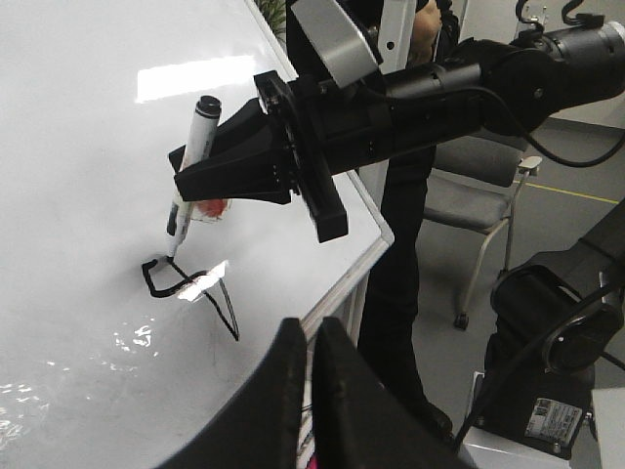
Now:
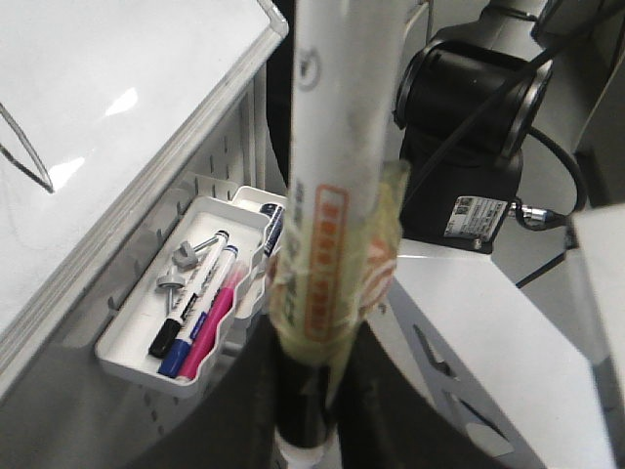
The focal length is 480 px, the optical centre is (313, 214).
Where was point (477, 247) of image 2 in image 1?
[556, 451]
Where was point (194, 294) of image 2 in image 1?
hidden
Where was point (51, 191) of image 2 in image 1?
[237, 339]
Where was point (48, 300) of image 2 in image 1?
hidden
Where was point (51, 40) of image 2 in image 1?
[250, 238]
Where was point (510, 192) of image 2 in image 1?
[585, 402]
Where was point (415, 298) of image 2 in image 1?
out of view
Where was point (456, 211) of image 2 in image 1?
[536, 412]
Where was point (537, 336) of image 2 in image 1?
out of view
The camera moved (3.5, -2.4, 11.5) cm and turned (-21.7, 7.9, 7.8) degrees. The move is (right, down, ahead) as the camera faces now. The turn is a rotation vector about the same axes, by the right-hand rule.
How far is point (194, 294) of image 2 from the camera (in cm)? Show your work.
Match in image 1: hidden, so can't triangulate
Depth by eye: about 44.1 cm
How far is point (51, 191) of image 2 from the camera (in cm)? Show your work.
Match in image 1: (237, 339)
Lens distortion: small
With the camera's turn undone = (237, 339) rotated by (21.7, -7.9, -7.8) degrees = (175, 169)
Parallax in x = 175 - 51 = 124 px
Pixels from centre = 175 - 313 = -138 px
Depth = (focal length * move right - pixels from centre * move ahead) / parallax = (480 * 3.5 - (-138) * 11.5) / 124 = (1680 - (-1587)) / 124 = 3267 / 124 = 26.3 cm
